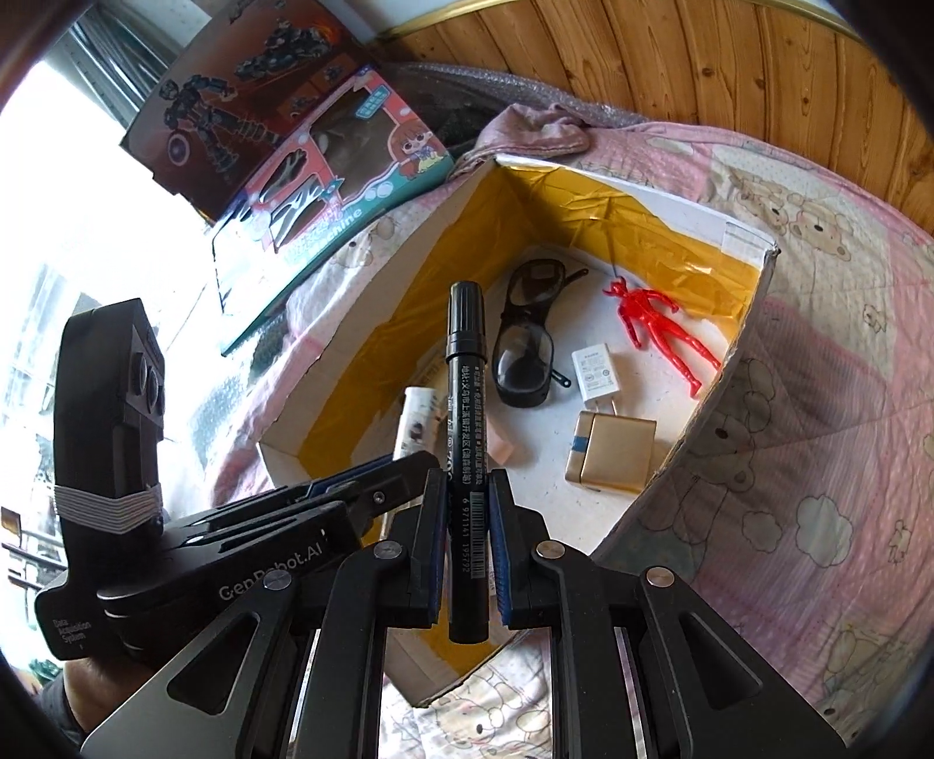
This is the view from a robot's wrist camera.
Give the pixel coordinates of the marker. If it isn't there, say "None".
=> <467, 409>
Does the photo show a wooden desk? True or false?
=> false
